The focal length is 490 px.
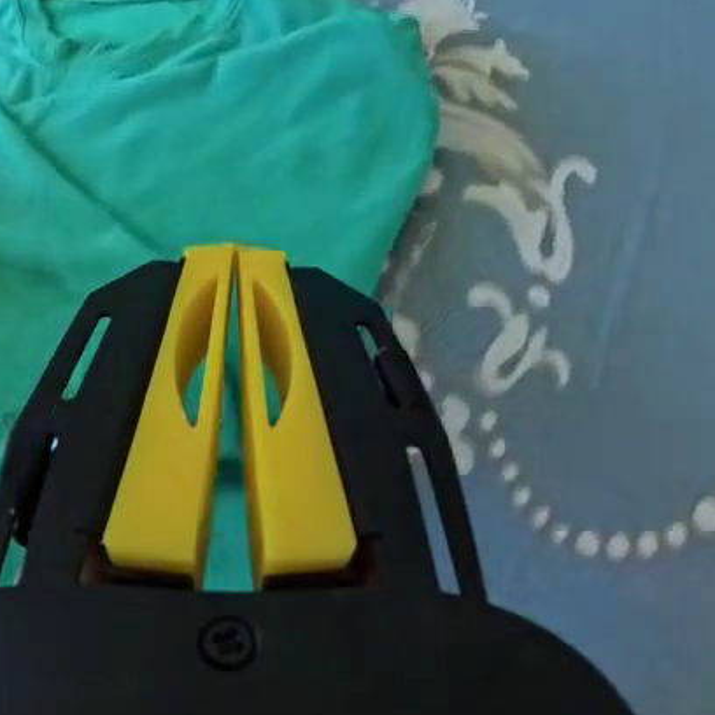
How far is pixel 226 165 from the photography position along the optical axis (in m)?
0.229

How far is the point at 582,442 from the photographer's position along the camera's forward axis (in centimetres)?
19.9

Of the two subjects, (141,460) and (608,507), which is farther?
(608,507)

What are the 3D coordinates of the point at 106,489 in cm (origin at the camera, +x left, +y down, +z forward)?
(3.5, 2.0, 6.4)

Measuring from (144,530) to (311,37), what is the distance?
258mm

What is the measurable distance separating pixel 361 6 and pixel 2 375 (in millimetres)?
299

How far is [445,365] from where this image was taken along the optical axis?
8.30 inches

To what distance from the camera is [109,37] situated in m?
0.268

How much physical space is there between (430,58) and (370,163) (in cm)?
8.6

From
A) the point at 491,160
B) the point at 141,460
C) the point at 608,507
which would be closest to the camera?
the point at 141,460

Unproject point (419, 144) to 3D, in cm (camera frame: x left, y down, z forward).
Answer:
(-3.3, -9.8, 21.8)

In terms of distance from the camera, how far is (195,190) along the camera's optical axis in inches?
8.98

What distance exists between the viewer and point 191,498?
0.219ft

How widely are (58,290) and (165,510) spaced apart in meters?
0.209

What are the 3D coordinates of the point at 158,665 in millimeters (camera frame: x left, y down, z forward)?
(19, 35, 46)

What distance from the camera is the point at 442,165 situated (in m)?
0.230

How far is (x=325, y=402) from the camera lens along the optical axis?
0.084 m

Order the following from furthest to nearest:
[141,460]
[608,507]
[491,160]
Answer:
[491,160] > [608,507] > [141,460]

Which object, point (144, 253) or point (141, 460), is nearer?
point (141, 460)

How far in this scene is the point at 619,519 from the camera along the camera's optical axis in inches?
7.47

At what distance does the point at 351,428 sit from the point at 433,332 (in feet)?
0.456

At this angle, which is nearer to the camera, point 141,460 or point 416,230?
point 141,460

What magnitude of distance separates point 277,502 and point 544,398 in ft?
0.529
